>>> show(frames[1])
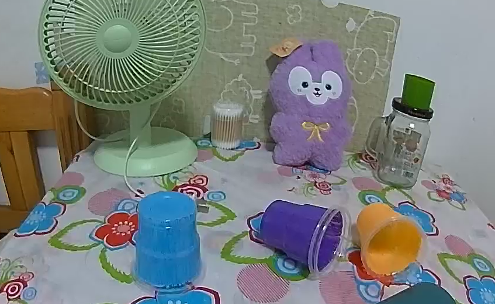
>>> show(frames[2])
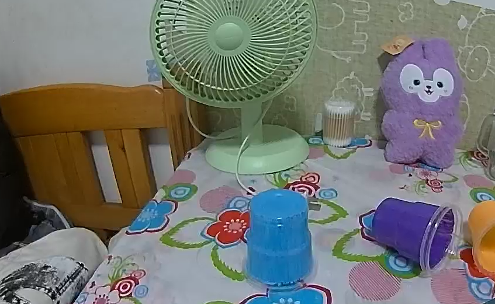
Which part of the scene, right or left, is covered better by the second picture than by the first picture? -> left
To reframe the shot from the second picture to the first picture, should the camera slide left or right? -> right
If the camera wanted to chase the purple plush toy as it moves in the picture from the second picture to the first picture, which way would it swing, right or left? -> left
